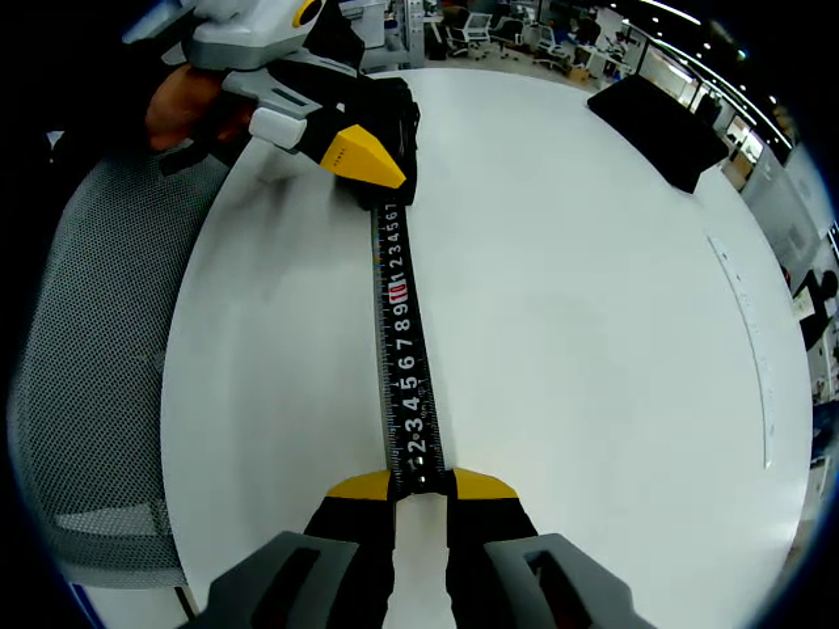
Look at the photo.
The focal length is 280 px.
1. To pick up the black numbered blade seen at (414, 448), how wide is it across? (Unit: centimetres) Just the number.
2.1
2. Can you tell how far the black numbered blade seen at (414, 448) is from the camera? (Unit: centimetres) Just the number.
10.9
